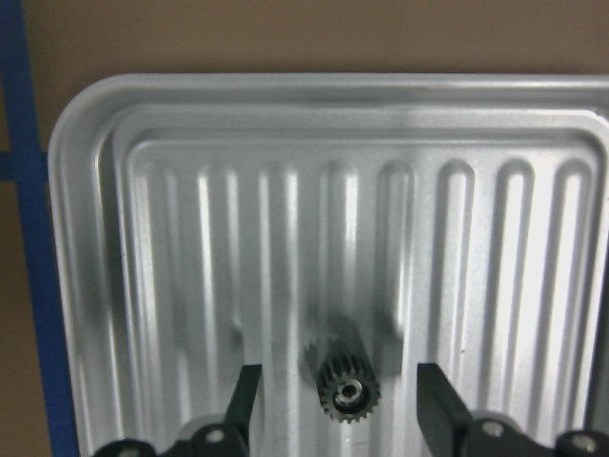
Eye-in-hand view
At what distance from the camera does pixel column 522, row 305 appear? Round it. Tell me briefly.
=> Roughly 0.16 m.
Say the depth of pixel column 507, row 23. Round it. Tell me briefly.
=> Looks like 0.15 m.
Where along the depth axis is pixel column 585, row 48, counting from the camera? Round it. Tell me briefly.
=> Close to 0.15 m.
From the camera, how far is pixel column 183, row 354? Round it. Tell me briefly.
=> About 0.16 m.
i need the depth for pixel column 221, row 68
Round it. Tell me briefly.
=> Roughly 0.15 m from the viewpoint.
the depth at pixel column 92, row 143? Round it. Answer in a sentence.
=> I'd estimate 0.14 m.
